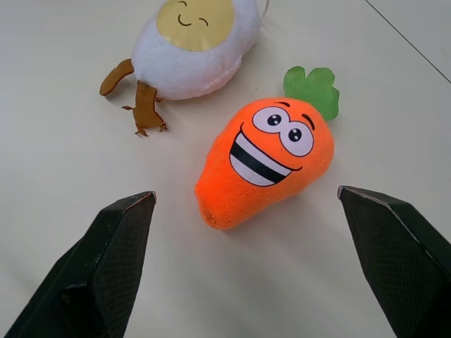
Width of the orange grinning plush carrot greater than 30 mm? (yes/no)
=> yes
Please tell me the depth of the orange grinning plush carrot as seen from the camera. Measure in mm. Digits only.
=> 152
